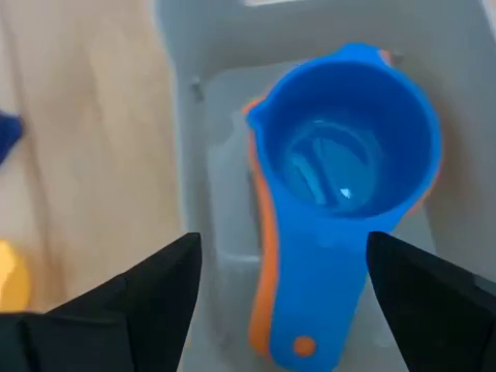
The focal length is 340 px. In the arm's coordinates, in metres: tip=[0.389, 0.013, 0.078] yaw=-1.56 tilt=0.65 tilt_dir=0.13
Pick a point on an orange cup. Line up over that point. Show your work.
Orange cup: at (265, 300)
Where the gripper would land: (283, 252)
Error right in the image ~ -0.007 m
Error up in the image ~ -0.019 m
Image right, in the arm's axes = (cos(yaw), sin(yaw)) = (cos(-1.56), sin(-1.56)) = (0.011, -1.000)
Image up, in the arm's axes = (-sin(yaw), cos(yaw)) = (1.000, 0.011)
Move = error right * image right + error up * image up = -0.007 * (0.011, -1.000) + (-0.019) * (1.000, 0.011) = (-0.019, 0.007) m
Goal = tip + move = (0.389, 0.013) + (-0.019, 0.007) = (0.370, 0.020) m
Distance to move = sqrt((-0.019)**2 + 0.007**2) = 0.02025 m
Lined up before moving (within 0.02 m)? 0.02025 >= 0.02, so no
